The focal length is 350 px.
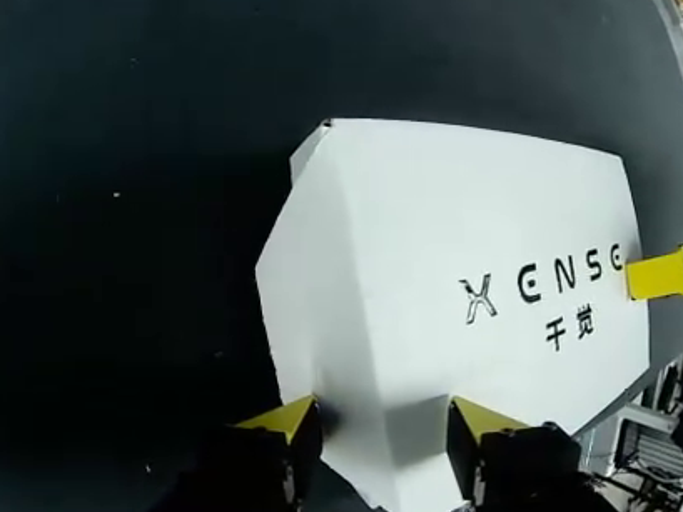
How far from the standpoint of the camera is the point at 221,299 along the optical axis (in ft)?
0.43

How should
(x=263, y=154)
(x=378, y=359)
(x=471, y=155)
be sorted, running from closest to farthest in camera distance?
(x=378, y=359), (x=471, y=155), (x=263, y=154)

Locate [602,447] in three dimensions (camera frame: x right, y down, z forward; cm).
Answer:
(121.7, 92.0, 115.3)

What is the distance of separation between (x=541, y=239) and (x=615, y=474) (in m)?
1.91

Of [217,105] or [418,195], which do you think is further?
[217,105]

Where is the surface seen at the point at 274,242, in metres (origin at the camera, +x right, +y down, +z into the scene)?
(-0.023, -0.005, 0.119)

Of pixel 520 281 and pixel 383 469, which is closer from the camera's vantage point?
pixel 383 469

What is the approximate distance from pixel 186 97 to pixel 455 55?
0.14m

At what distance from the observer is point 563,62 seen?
202 mm

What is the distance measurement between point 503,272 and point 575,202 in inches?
2.64

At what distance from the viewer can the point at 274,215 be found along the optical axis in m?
0.14

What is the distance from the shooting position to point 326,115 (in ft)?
0.47

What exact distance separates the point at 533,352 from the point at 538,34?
8.99 inches

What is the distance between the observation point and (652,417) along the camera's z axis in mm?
845

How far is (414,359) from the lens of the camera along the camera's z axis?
0.324 feet

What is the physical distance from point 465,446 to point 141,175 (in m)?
0.14

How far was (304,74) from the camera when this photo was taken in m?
0.14

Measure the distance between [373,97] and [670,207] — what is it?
0.39 m

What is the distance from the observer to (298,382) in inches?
4.76

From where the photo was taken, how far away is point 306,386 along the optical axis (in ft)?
0.38

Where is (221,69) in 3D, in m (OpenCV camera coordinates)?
(-0.053, -0.079, 0.129)

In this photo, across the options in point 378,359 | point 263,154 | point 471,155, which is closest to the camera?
point 378,359
